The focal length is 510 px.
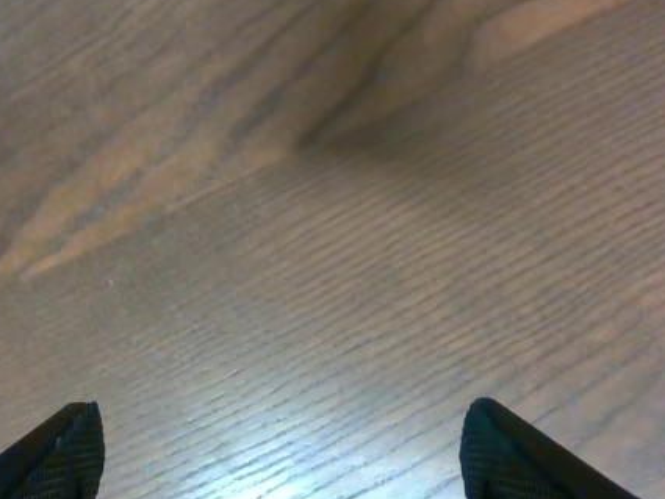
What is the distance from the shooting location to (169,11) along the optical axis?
227 mm

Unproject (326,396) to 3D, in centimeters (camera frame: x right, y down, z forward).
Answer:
(-0.3, 6.3, 21.7)

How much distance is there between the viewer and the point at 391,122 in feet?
0.72

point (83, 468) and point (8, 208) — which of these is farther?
point (8, 208)

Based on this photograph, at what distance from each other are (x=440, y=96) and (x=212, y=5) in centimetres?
11.0

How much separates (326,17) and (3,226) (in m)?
0.18

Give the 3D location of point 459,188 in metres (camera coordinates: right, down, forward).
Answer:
(0.052, -0.025, 0.218)

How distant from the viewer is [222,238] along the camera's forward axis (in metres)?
0.22

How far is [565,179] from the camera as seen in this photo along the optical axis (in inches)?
8.49

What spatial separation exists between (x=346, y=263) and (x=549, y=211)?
85 mm

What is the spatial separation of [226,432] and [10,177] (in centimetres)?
15.8

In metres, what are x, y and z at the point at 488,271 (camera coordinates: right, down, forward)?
(0.064, 0.009, 0.216)

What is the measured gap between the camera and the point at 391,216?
219 millimetres

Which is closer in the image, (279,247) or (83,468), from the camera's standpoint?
(83,468)

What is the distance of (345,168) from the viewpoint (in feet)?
0.72

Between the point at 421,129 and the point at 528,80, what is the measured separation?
47 millimetres

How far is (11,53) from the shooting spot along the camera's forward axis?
9.08 inches

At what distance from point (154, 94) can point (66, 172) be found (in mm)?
55

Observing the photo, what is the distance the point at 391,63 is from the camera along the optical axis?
22.1 centimetres

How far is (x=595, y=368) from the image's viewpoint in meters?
0.21

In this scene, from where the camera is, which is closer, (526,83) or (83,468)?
(83,468)
